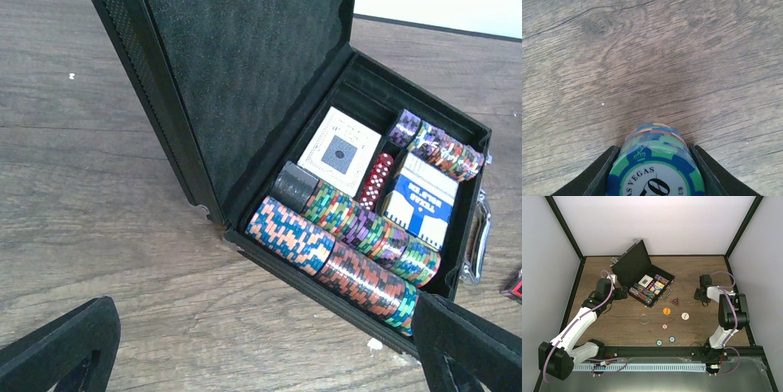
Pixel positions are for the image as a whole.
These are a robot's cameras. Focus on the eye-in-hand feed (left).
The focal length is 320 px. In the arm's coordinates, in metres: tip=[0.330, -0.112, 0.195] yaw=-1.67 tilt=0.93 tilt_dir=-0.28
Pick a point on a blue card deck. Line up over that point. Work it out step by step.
Blue card deck: at (420, 200)
Going straight down, the gripper lands at: (215, 344)
Gap right in the image ≈ 0.198 m
Gap up in the image ≈ 0.133 m
Image right, in the arm's axes = (cos(yaw), sin(yaw)) = (cos(-1.67), sin(-1.67)) = (-0.099, -0.995)
Image up, in the arm's axes = (-sin(yaw), cos(yaw)) = (0.995, -0.099)
Move = gap right · image right + gap up · image up = 0.198 · (-0.099, -0.995) + 0.133 · (0.995, -0.099) = (0.113, -0.210) m
New position = tip + move = (0.330, -0.112) + (0.113, -0.210) = (0.443, -0.322) m
Length of the move = √(0.113² + (-0.210)²) = 0.238 m
Lined up to begin with (within 0.02 m)? 0.238 ≥ 0.02, so no
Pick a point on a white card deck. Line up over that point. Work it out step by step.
White card deck: at (338, 151)
Going straight down, the gripper lands at: (215, 344)
Gap right in the image ≈ 0.113 m
Gap up in the image ≈ 0.180 m
Image right, in the arm's axes = (cos(yaw), sin(yaw)) = (cos(-1.67), sin(-1.67)) = (-0.099, -0.995)
Image up, in the arm's axes = (-sin(yaw), cos(yaw)) = (0.995, -0.099)
Move = gap right · image right + gap up · image up = 0.113 · (-0.099, -0.995) + 0.180 · (0.995, -0.099) = (0.168, -0.130) m
New position = tip + move = (0.330, -0.112) + (0.168, -0.130) = (0.498, -0.242) m
Length of the move = √(0.168² + (-0.130)²) = 0.212 m
Lined up to begin with (within 0.02 m)? 0.212 ≥ 0.02, so no
